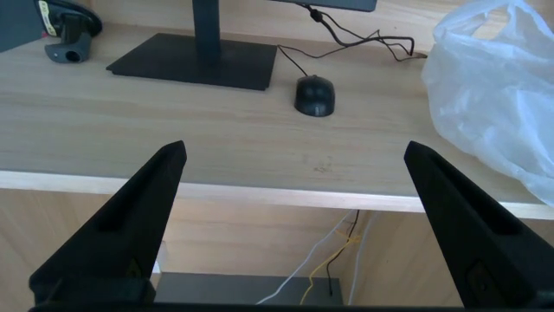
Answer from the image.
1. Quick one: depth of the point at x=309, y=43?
603 millimetres
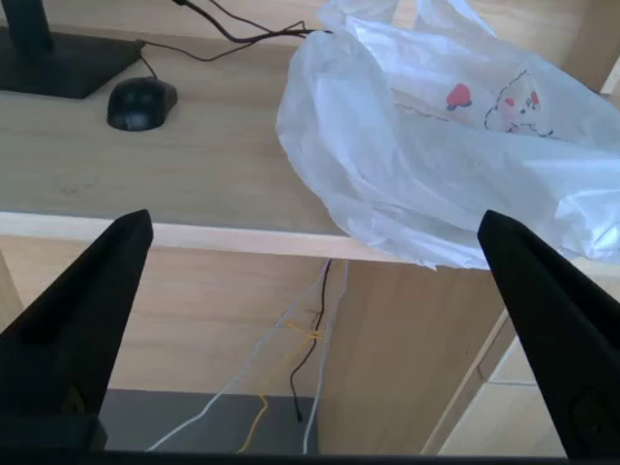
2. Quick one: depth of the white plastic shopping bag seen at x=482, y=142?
196 millimetres
